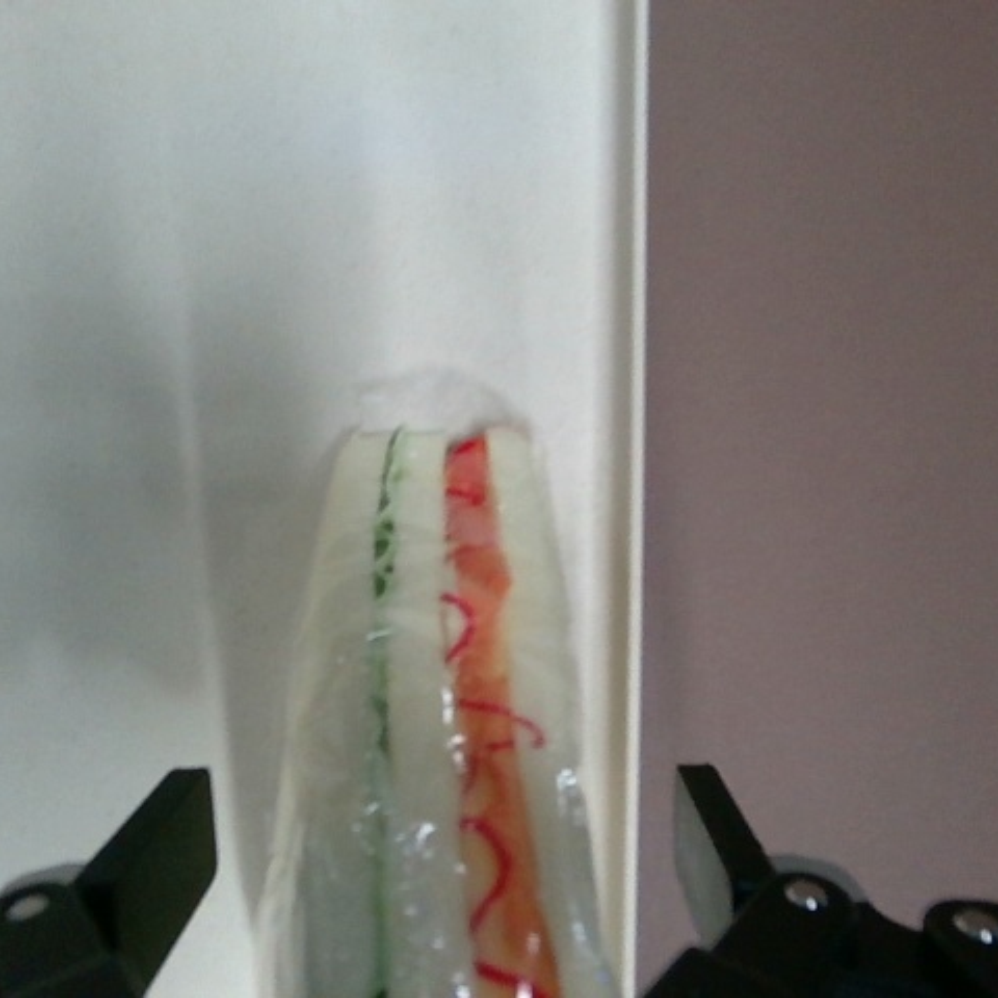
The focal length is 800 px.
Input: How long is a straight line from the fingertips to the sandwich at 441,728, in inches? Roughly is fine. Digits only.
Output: 1
